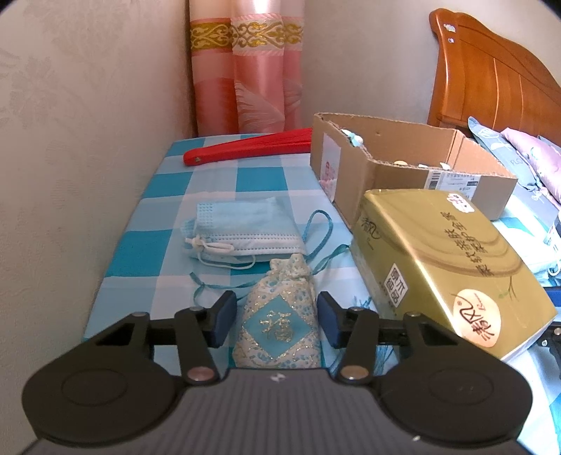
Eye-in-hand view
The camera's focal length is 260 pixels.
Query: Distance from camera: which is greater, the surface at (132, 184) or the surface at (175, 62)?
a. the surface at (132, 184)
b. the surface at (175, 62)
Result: b
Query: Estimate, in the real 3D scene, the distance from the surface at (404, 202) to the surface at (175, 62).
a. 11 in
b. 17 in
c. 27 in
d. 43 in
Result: b
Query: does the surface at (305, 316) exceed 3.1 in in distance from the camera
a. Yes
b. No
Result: a
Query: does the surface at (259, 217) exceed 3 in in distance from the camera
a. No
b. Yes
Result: b
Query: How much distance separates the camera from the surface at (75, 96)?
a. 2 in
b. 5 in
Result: b
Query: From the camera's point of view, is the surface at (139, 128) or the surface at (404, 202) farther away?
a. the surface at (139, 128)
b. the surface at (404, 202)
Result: a
